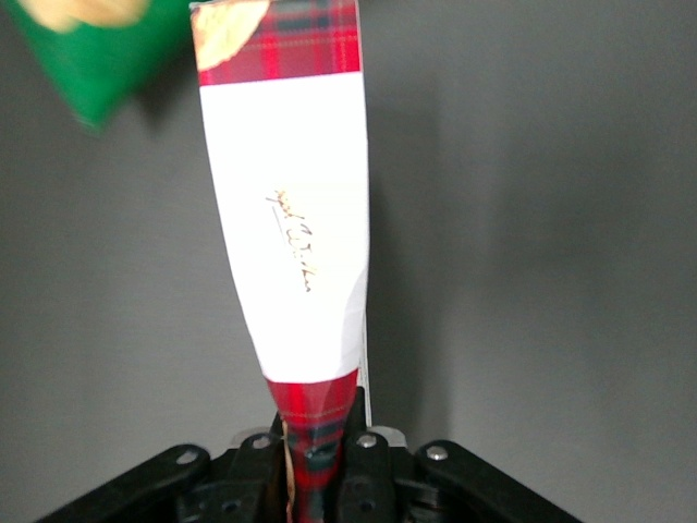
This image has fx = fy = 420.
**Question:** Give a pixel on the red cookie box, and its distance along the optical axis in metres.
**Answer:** (289, 218), 0.095m

